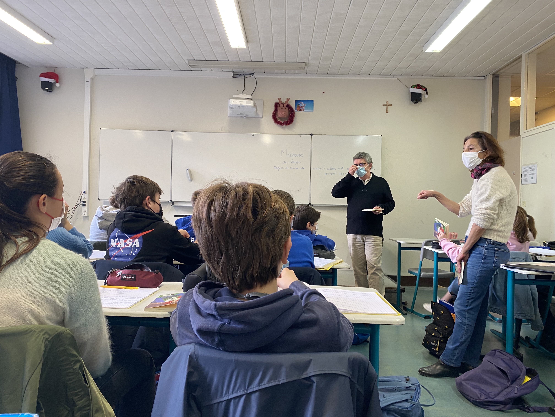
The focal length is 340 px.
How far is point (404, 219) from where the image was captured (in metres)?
4.56

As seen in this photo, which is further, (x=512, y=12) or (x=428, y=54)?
(x=428, y=54)

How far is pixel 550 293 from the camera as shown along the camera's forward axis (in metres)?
2.48

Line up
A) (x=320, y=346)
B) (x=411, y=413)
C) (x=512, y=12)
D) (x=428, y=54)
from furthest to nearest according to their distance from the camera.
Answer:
1. (x=428, y=54)
2. (x=512, y=12)
3. (x=411, y=413)
4. (x=320, y=346)

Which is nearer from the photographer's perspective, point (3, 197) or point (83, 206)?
point (3, 197)

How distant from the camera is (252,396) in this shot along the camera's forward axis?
0.62m

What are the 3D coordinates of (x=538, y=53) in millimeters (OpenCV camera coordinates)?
(2844, -1685, 3732)

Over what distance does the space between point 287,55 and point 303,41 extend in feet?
1.24

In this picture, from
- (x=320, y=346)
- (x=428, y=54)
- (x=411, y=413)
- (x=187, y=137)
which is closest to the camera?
(x=320, y=346)

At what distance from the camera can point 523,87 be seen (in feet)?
12.7

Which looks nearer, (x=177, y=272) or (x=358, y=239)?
(x=177, y=272)

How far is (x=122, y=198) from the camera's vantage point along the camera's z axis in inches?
78.3

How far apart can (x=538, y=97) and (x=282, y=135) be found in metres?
2.96

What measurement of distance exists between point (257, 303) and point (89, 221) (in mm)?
4626

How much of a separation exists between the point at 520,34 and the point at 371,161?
1.89 metres

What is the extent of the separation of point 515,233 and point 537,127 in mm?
1686

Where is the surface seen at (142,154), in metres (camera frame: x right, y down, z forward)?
(-1.79, -0.71, 4.54)

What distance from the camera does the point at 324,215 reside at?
15.0 feet

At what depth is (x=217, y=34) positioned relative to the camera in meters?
3.51

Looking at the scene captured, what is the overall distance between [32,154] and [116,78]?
412 cm

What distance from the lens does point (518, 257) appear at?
7.92ft

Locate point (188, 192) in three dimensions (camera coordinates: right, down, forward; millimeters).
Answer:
(-1182, -209, 4551)

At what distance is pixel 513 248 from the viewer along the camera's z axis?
9.02ft
